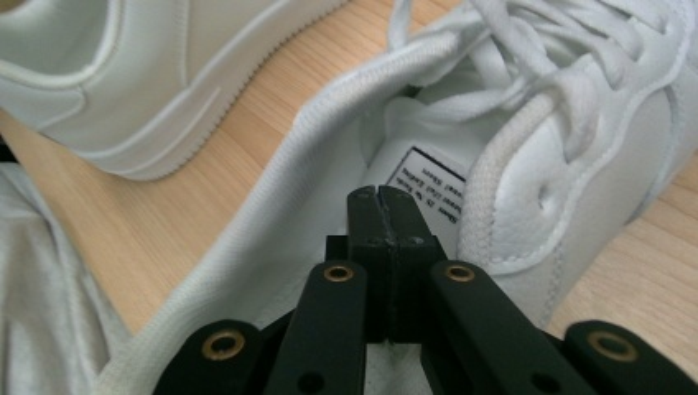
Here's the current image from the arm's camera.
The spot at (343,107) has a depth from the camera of 11 centimeters.
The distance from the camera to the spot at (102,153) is 19 centimeters.
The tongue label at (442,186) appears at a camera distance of 16 centimeters.
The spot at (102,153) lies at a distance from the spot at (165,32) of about 7 centimeters.
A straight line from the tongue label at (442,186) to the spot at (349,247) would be 9 centimeters long.
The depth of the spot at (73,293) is 21 centimeters.
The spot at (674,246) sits 15 centimeters from the camera.
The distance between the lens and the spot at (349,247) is 8 centimeters.
